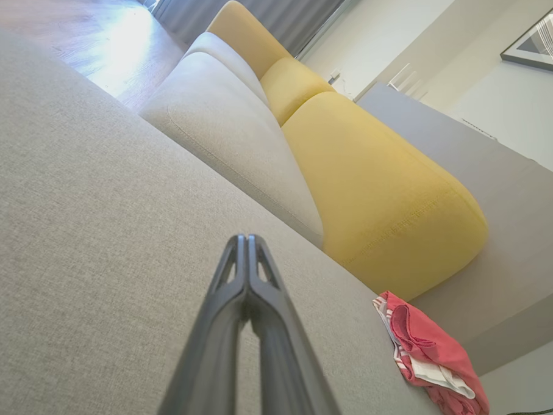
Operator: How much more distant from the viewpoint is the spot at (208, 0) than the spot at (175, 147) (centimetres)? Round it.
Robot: The depth gap between the spot at (175, 147) and the farther spot at (208, 0) is 270 centimeters.
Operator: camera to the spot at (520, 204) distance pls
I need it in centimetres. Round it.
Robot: The depth of the spot at (520, 204) is 90 centimeters.
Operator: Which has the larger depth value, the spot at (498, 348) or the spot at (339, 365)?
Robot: Out of the spot at (498, 348) and the spot at (339, 365), the one further from the camera is the spot at (498, 348).
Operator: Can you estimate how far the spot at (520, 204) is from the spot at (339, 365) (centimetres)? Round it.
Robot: Measured in 3D, the distance from the spot at (339, 365) to the spot at (520, 204) is 86 centimeters.
